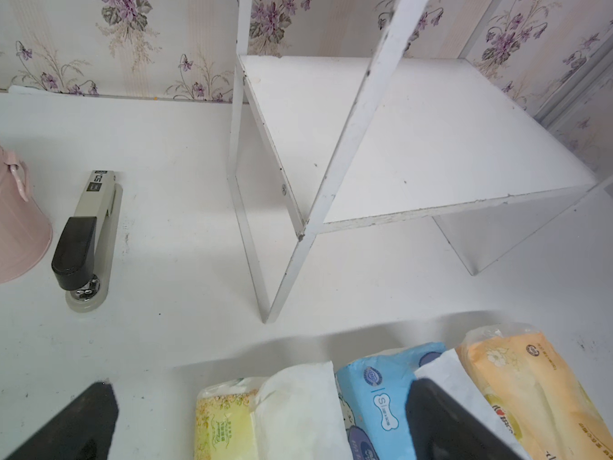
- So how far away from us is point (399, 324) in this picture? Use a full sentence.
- The estimated depth of point (399, 324) from the camera is 363 millimeters.
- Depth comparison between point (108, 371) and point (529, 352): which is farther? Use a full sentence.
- Of point (108, 371) and point (529, 352), the one with the larger depth is point (529, 352).
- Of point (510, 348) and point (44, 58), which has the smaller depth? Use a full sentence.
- Of the two, point (510, 348) and point (44, 58), the one nearest the camera is point (510, 348).
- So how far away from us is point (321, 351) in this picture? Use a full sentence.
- Seen from the camera, point (321, 351) lies at a depth of 321 millimeters.
